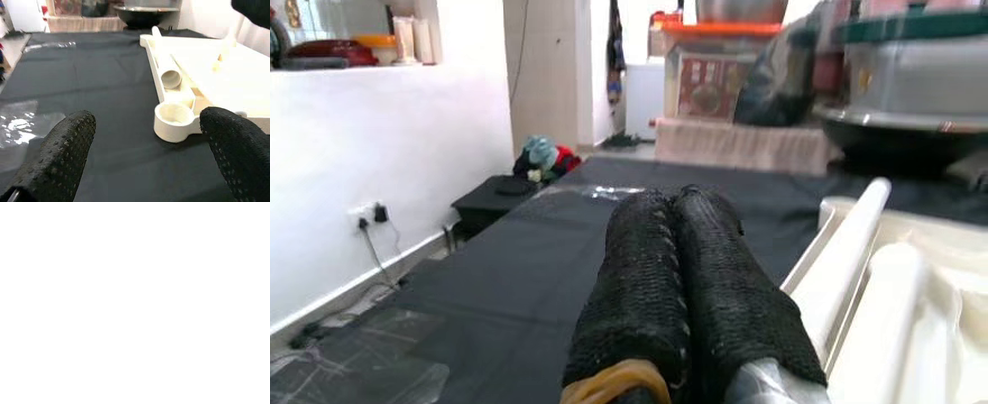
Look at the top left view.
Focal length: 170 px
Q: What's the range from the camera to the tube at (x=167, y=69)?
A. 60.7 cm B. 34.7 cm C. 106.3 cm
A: B
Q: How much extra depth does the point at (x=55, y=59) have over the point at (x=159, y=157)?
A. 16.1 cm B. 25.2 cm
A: B
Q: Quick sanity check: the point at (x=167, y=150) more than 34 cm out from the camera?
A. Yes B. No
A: B
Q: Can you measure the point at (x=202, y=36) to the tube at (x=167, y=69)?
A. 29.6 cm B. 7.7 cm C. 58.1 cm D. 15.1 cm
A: C
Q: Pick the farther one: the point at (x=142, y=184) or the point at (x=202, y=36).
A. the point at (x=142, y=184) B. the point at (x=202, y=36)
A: B
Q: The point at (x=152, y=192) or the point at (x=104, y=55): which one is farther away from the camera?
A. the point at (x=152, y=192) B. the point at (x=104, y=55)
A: B
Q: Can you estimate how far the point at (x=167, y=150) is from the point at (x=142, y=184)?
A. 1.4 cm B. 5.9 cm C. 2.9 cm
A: B
